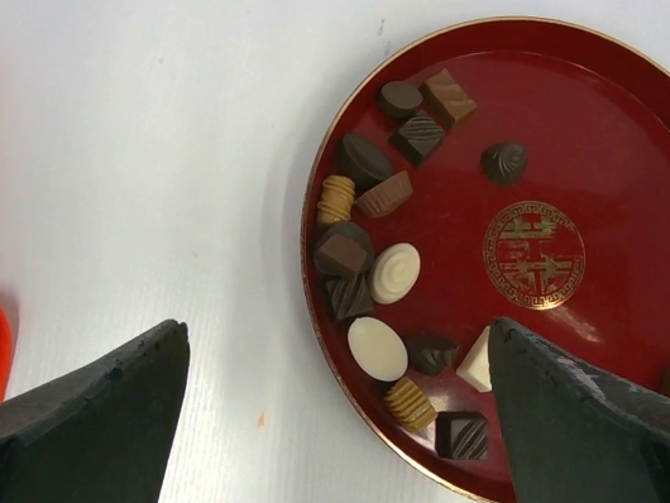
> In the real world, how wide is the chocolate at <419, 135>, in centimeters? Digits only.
2.8
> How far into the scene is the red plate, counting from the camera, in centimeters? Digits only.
35.6
